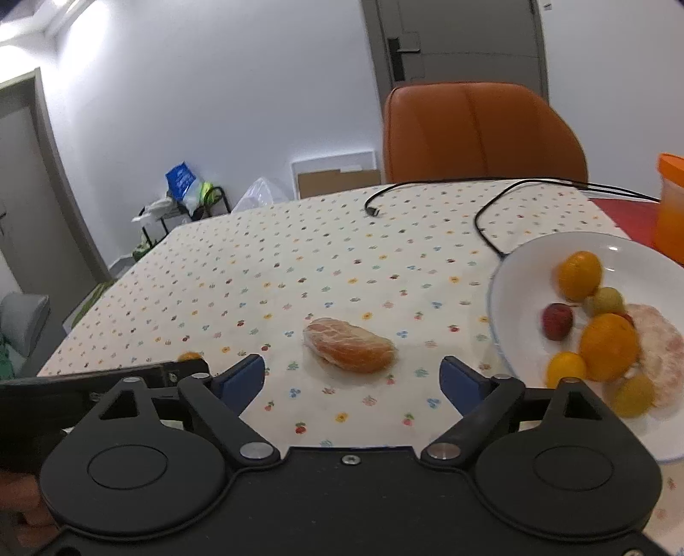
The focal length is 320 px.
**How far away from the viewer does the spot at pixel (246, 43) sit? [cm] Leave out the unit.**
127

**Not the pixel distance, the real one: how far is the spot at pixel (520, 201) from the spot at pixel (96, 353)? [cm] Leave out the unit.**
55

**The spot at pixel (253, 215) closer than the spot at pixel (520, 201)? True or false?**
False.

